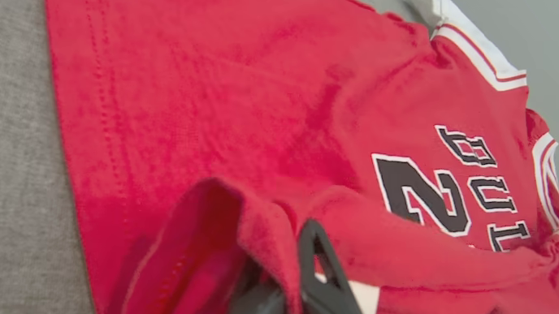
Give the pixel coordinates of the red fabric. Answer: [237, 54]
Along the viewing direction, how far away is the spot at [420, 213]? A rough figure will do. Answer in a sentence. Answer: In camera coordinates, the spot at [420, 213] has a depth of 8 inches.
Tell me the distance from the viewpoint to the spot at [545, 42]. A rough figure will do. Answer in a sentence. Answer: In camera coordinates, the spot at [545, 42] has a depth of 31 inches.
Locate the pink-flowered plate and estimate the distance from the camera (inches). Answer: I can't spot any pink-flowered plate.
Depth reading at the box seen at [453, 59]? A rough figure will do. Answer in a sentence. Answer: This photo doesn't show any box.
